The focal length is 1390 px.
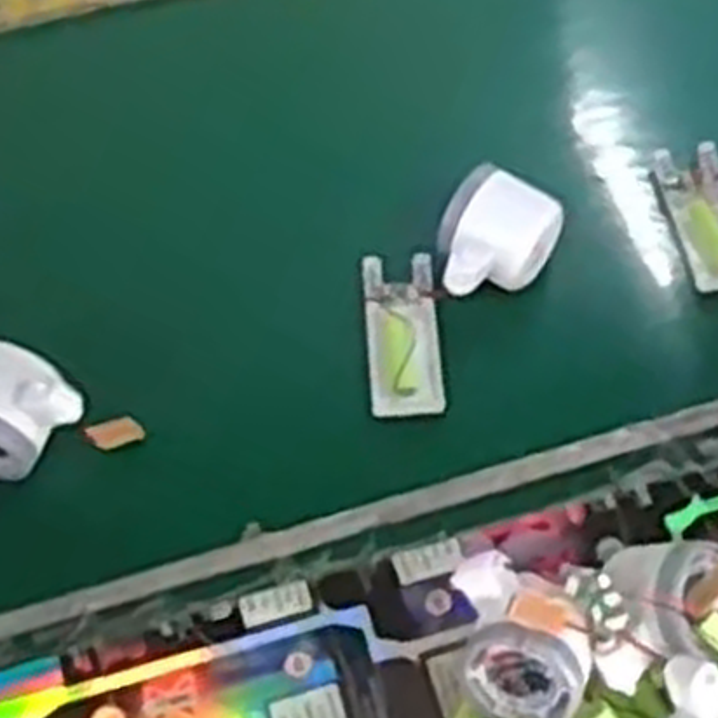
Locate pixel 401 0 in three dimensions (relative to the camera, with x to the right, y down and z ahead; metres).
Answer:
(0.030, -0.248, 0.974)

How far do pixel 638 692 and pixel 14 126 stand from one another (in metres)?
0.592

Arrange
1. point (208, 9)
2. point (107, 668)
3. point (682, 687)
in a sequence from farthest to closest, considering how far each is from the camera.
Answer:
point (208, 9) → point (107, 668) → point (682, 687)

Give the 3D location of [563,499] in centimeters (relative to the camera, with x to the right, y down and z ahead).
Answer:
(10.9, 7.5, 73.1)

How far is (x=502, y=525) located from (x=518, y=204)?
184mm

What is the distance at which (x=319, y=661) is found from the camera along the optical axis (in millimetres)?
685

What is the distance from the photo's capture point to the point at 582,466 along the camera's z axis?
744mm

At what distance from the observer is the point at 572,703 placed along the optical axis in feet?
2.068

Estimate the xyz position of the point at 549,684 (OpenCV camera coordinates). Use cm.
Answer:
(8.8, 15.0, 63.2)

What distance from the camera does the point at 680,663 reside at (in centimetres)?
61.2

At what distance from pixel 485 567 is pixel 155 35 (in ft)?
1.624

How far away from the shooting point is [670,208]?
32.99 inches

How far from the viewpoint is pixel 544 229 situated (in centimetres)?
78.0

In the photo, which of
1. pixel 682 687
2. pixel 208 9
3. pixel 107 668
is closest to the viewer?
pixel 682 687

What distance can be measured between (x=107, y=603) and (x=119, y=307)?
0.389 m

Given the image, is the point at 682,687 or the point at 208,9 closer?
the point at 682,687

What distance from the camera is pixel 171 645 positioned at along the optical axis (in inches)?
27.12

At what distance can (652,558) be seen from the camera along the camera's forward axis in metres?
0.649

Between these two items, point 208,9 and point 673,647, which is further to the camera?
point 208,9

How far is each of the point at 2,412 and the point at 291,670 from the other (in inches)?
7.85

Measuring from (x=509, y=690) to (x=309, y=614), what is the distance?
0.374 feet

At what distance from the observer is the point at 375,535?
72.2 centimetres

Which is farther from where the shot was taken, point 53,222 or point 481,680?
point 53,222
